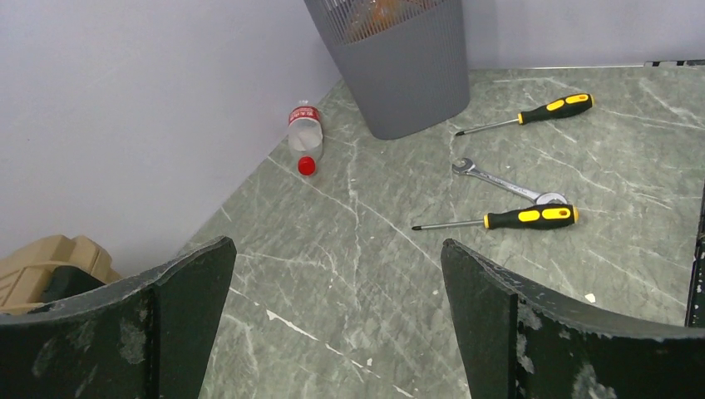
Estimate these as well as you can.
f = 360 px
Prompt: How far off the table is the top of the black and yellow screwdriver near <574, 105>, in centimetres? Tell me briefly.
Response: It reaches 2.9cm.

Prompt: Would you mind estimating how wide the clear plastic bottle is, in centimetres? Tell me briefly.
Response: Probably around 7.3cm.

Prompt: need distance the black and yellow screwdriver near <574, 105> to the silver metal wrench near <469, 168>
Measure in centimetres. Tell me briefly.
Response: Just about 17.9cm.

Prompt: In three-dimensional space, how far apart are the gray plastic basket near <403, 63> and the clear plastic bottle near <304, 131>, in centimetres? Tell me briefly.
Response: I get 26.0cm.

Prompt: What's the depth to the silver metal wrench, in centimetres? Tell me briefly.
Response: I'd estimate 54.6cm.

